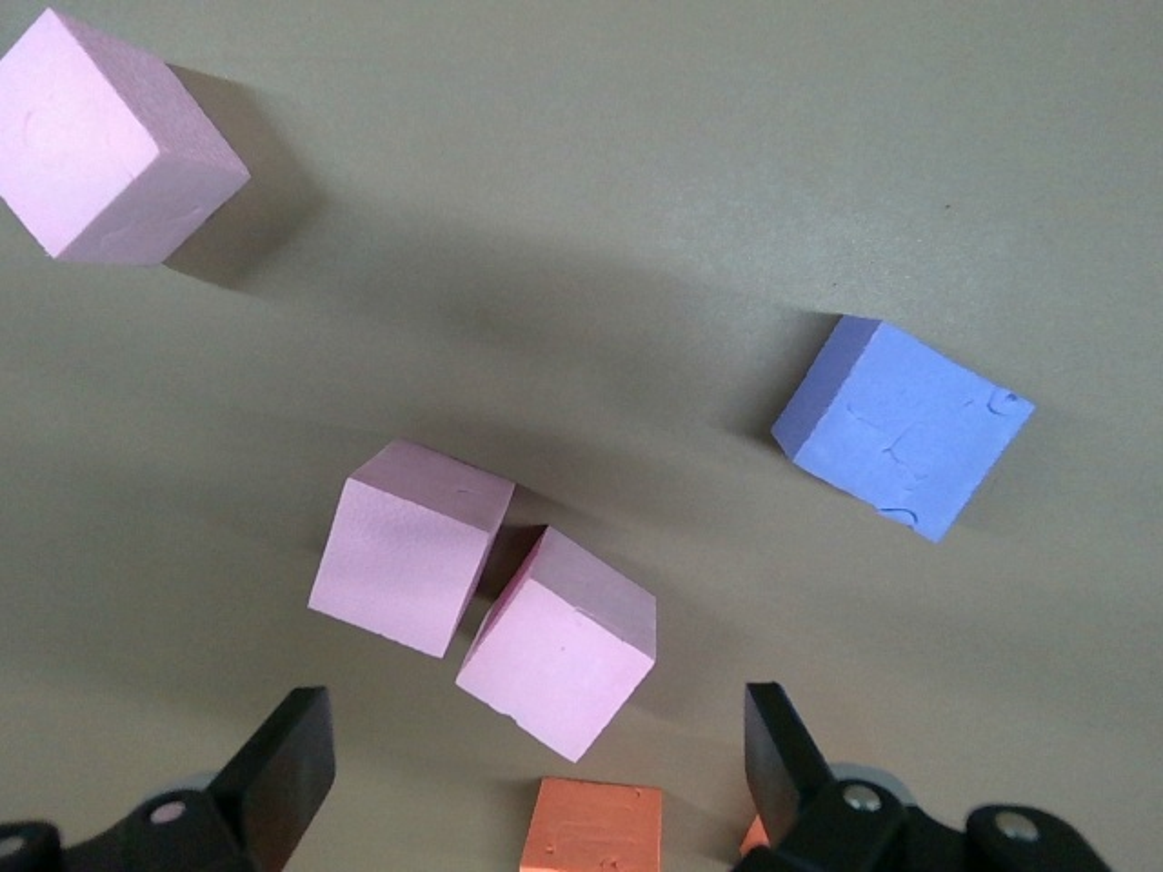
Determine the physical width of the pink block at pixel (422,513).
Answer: About 5.9 centimetres
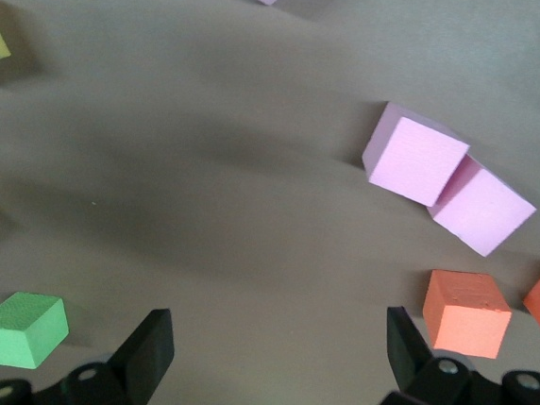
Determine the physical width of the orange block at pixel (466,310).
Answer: About 8.2 centimetres
